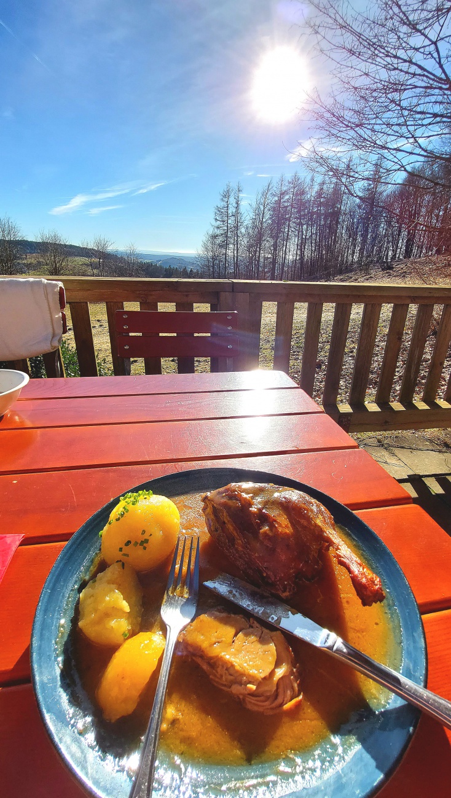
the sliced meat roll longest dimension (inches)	3.3
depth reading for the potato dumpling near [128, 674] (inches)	10.3
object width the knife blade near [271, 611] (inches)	0.7
